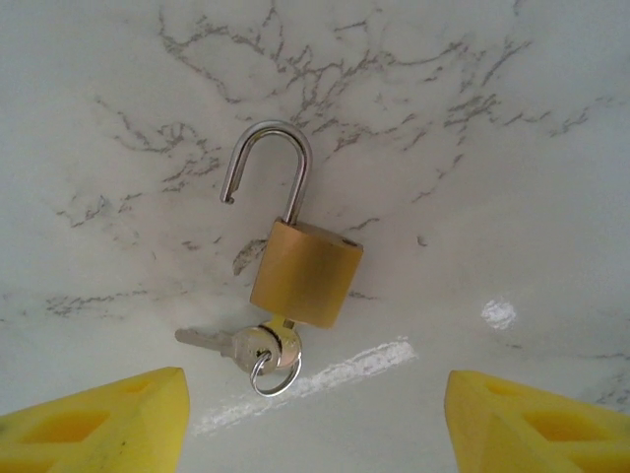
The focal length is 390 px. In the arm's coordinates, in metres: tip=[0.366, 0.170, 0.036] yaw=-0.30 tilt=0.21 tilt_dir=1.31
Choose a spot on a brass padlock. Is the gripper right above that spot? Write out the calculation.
Brass padlock: pixel (305, 271)
Where the gripper would land: (318, 340)
Gap right in the picture ≈ -0.004 m
Gap up in the picture ≈ 0.025 m
Picture right, in the arm's axes = (cos(yaw), sin(yaw)) = (cos(-0.30), sin(-0.30)) = (0.955, -0.296)
Picture up, in the arm's axes = (-sin(yaw), cos(yaw)) = (0.296, 0.955)
Move = gap right × picture right + gap up × picture up = -0.004 × (0.955, -0.296) + 0.025 × (0.296, 0.955) = (0.004, 0.025) m
Goal = tip + move = (0.366, 0.170) + (0.004, 0.025) = (0.370, 0.195) m
Length of the move = √(0.004² + 0.025²) = 0.025 m
Lined up (within 0.02 m)? 0.025 ≥ 0.02, so no
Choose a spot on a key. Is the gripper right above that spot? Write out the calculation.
Key: pixel (282, 345)
Where the gripper would land: (318, 340)
Gap right in the picture ≈ -0.011 m
Gap up in the picture ≈ 0.001 m
Picture right, in the arm's axes = (cos(yaw), sin(yaw)) = (cos(-0.30), sin(-0.30)) = (0.955, -0.296)
Picture up, in the arm's axes = (-sin(yaw), cos(yaw)) = (0.296, 0.955)
Move = gap right × picture right + gap up × picture up = -0.011 × (0.955, -0.296) + 0.001 × (0.296, 0.955) = (-0.010, 0.004) m
Goal = tip + move = (0.366, 0.170) + (-0.010, 0.004) = (0.356, 0.174) m
Length of the move = √((-0.010)² + 0.004²) = 0.011 m
Lined up (within 0.02 m)? 0.011 < 0.02, so yes
